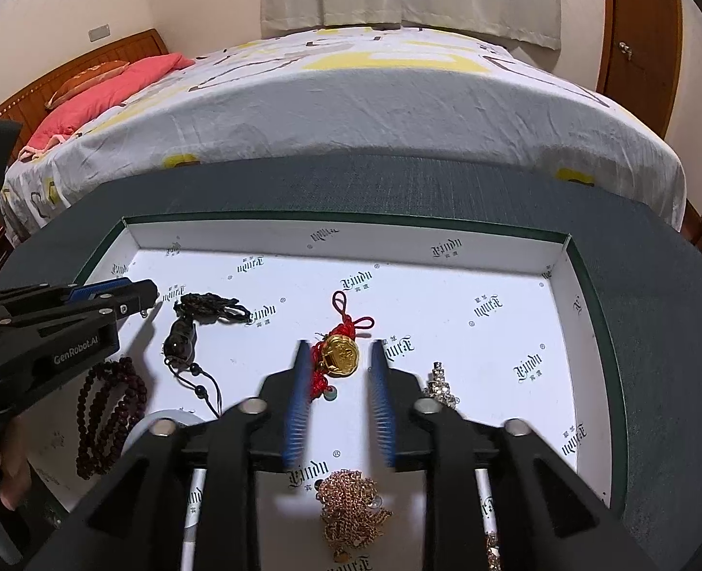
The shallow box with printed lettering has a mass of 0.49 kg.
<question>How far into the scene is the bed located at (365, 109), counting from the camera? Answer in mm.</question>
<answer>308 millimeters</answer>
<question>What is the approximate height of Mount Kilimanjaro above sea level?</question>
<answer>Mount Kilimanjaro rises approximately 5,895 metres above sea level.</answer>
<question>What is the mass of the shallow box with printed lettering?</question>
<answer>0.49 kg</answer>
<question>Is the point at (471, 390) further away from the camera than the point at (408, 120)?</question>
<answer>no</answer>
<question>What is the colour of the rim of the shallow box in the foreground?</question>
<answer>Dark green</answer>
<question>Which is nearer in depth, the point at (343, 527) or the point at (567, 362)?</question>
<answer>the point at (343, 527)</answer>
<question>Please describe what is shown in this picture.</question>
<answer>A two-jawed gripper is positioned over a shallow white box containing several beaded strands, chains and a red-and-gold charm, with a bed in the background.</answer>
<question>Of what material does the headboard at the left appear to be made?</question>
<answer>Wood</answer>
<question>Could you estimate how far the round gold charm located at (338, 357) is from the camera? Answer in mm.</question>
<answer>135 millimeters</answer>
